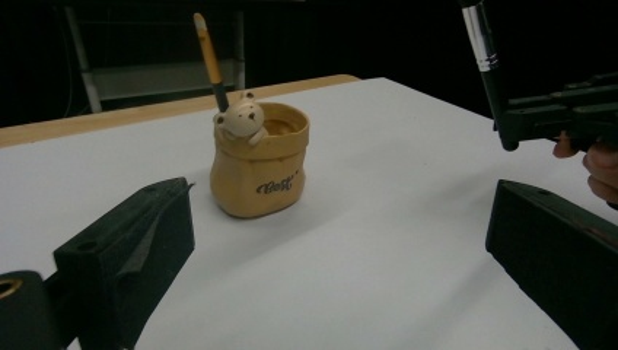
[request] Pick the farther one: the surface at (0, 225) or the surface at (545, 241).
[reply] the surface at (0, 225)
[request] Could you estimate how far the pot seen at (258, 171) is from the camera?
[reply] ~244 millimetres
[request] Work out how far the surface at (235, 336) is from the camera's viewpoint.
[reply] ~187 millimetres
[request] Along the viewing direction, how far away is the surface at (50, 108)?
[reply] ~1456 millimetres
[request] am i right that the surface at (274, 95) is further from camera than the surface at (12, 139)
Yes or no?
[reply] yes
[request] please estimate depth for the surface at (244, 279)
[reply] ~221 millimetres
